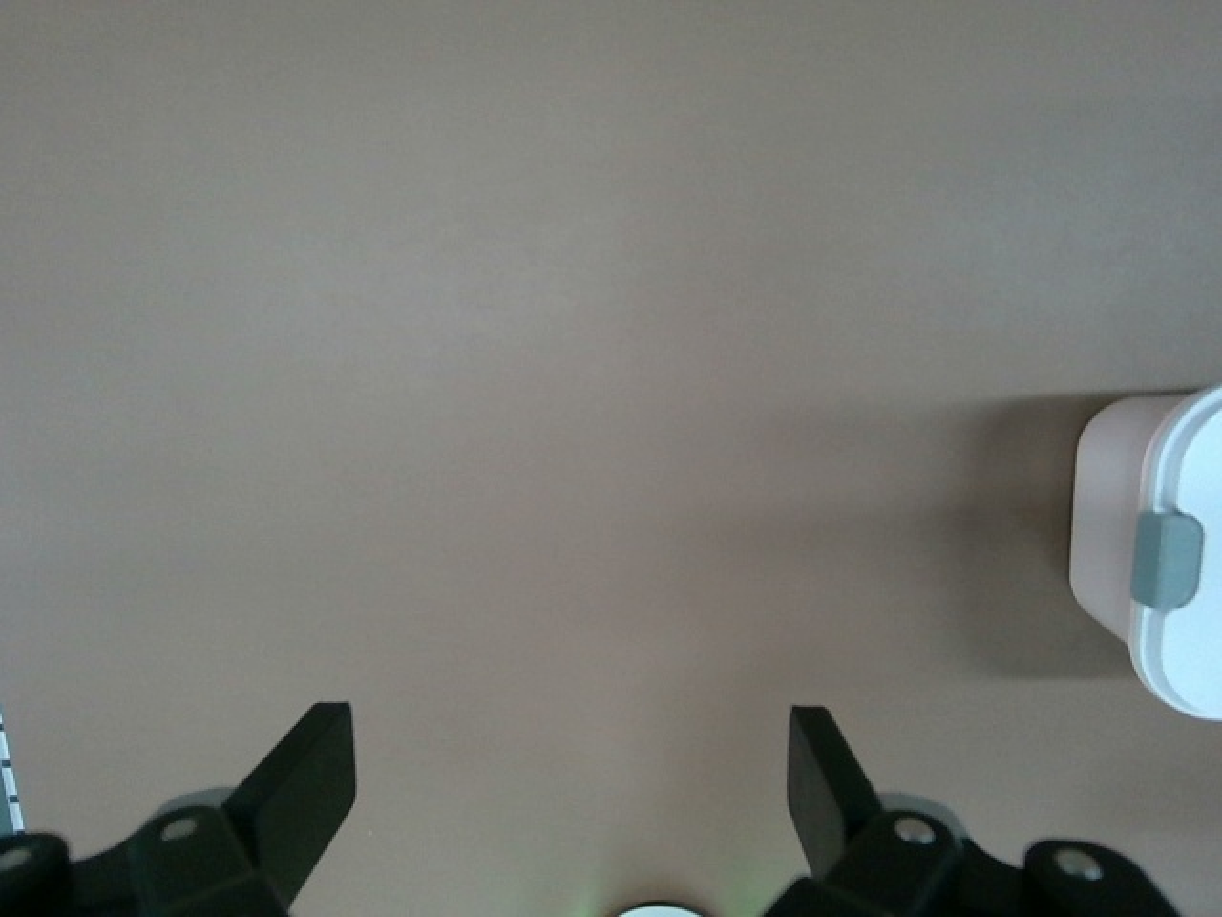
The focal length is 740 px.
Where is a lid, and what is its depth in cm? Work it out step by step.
Position in the image: (1177, 553)
Edge pixels: (1176, 409), (1176, 707)
Apparent span = 707 - 409 = 298 px
Real span ≈ 20.9 cm
Depth = focal length · real span / apparent span = 740 · 20.9 / 298 = 51.9 cm
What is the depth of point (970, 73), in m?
0.59
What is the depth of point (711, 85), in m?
0.60
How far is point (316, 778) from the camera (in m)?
0.13
